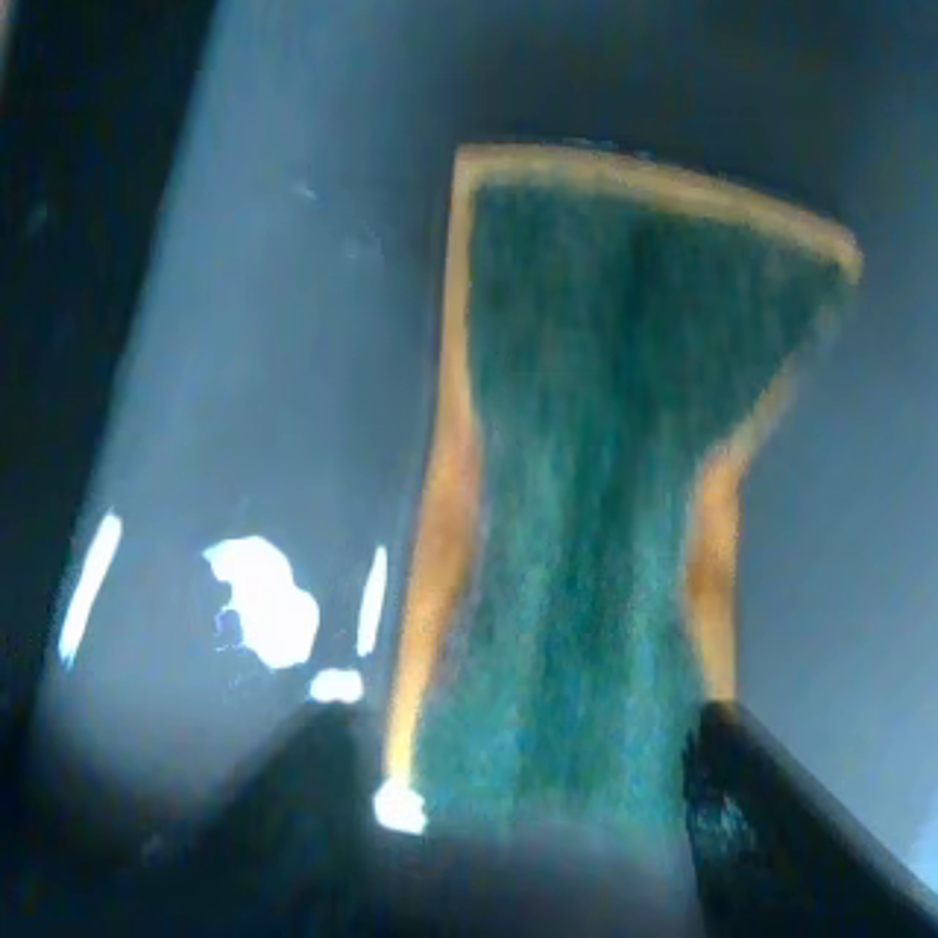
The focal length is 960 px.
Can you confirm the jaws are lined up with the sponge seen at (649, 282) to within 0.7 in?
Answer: No
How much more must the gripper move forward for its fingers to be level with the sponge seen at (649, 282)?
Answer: 4.1 cm.
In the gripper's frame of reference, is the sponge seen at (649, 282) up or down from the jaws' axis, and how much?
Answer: 3.5 cm up.
